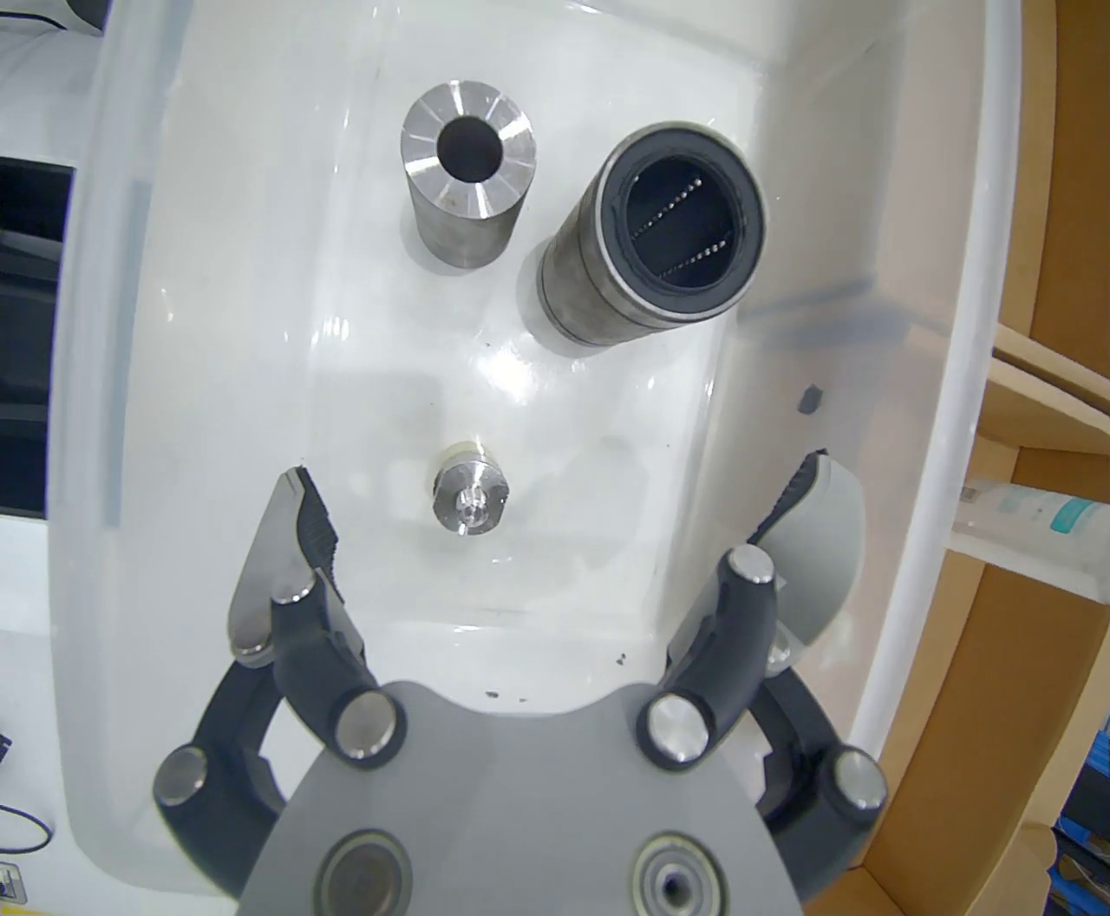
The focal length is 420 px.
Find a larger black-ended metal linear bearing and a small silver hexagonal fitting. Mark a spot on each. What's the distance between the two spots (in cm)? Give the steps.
Larger black-ended metal linear bearing: pixel (659, 252), depth ≈ 14.6 cm
Small silver hexagonal fitting: pixel (469, 500), depth ≈ 12.9 cm
Gap across the image ≈ 10.7 cm
Depth gap = 14.6 − 12.9 = 1.7 cm
Straight-line distance = √(gap across the image² + depth gap²) = √(10.7² + 1.7²) = 10.8 cm
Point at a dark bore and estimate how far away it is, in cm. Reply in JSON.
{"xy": [470, 148], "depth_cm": 11.7}
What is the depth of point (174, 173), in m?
0.139
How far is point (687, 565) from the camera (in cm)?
19.4
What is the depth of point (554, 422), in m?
0.180
